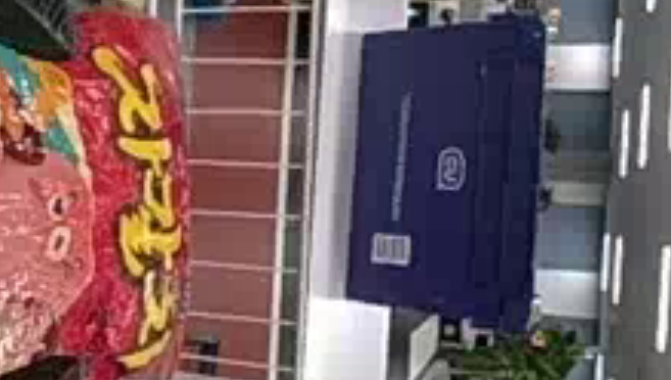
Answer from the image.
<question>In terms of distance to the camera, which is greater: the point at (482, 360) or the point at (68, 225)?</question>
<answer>The point at (482, 360).</answer>
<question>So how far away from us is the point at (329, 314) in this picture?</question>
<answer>112.3 cm.</answer>
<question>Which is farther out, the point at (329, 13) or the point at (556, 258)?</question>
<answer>The point at (556, 258).</answer>
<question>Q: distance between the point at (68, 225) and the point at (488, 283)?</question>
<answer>96.2 cm.</answer>
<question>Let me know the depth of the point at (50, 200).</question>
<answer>20.5 cm.</answer>
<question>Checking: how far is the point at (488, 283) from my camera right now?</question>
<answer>110.0 cm.</answer>
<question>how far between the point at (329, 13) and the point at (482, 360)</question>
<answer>702.9 cm.</answer>
